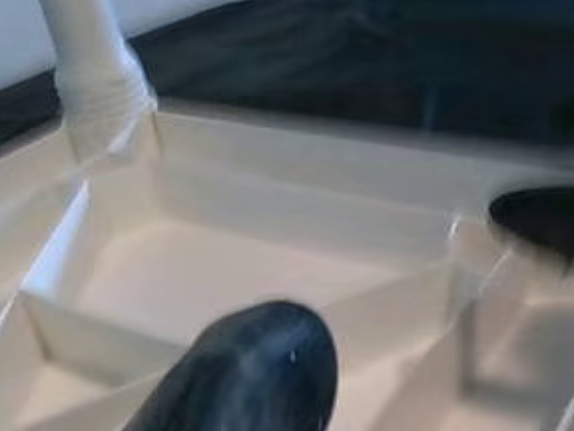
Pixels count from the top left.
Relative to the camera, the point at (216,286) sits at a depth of 13.6 in.
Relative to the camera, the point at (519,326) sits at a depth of 10.7 in.
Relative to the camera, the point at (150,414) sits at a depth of 2.9 in.
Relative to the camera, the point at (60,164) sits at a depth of 16.7 in.
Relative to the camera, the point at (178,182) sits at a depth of 16.0 in.
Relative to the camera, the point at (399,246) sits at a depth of 13.0 in.
